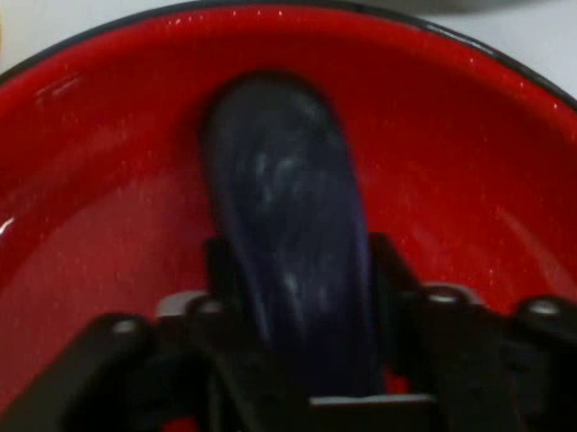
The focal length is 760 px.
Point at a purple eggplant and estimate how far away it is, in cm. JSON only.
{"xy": [289, 204], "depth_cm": 18.5}
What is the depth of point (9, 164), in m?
0.21
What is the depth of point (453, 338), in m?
0.12
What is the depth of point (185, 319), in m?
0.15
